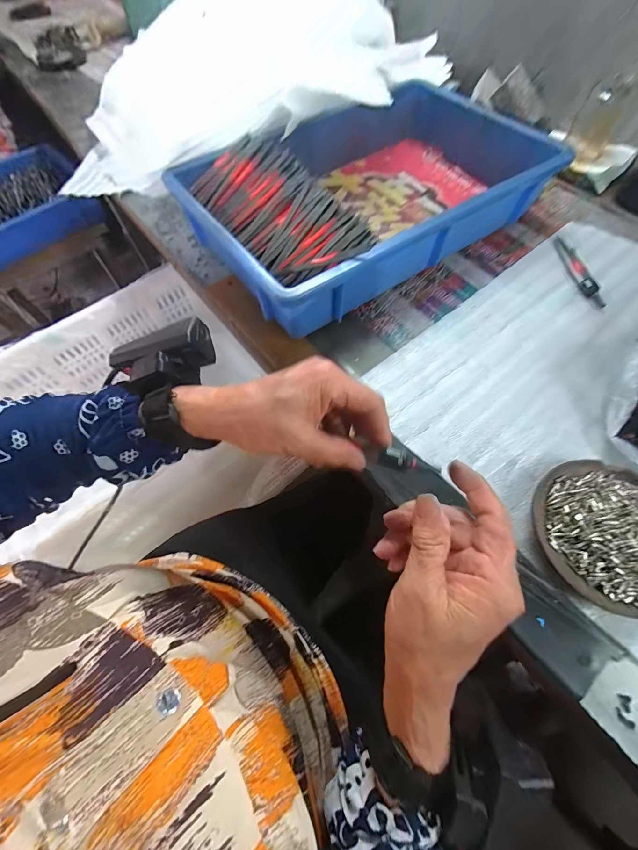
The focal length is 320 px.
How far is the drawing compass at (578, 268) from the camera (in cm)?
39.4
